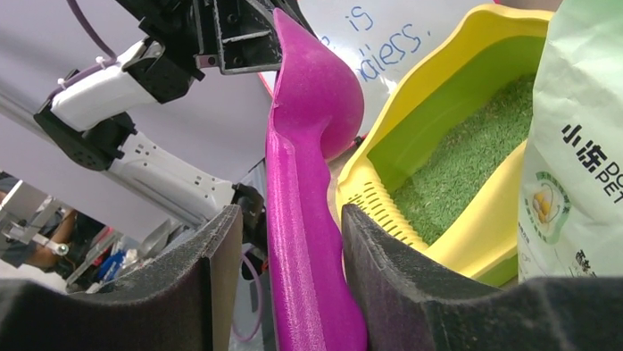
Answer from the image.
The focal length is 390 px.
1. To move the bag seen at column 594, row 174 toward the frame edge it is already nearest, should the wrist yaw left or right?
left
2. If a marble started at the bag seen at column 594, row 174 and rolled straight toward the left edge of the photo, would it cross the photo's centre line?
yes
